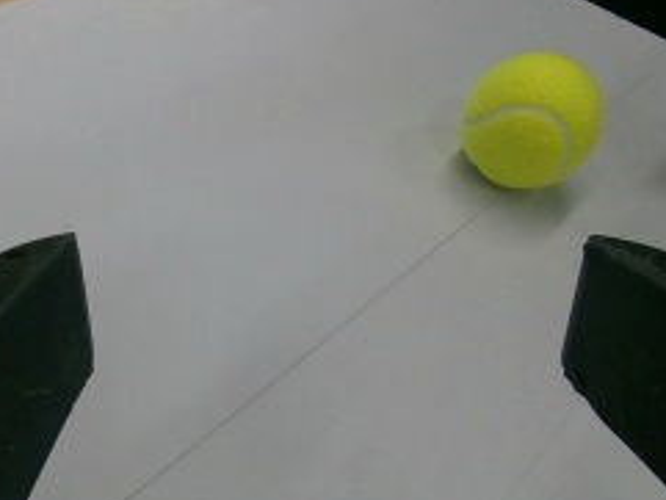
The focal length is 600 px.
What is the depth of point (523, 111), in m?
0.278
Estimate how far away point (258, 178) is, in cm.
30.1
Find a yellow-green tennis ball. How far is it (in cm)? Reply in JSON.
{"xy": [531, 122], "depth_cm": 27.8}
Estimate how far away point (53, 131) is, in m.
0.300
